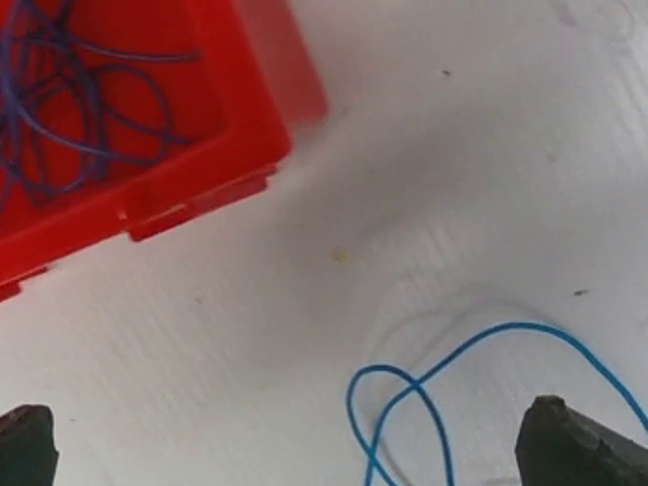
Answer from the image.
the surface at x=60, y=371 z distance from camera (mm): 283
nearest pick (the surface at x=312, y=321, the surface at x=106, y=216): surface at x=106, y=216
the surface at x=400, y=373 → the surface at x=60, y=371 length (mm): 124
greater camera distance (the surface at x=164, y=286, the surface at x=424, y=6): surface at x=164, y=286
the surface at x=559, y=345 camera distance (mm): 233
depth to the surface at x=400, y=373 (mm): 248
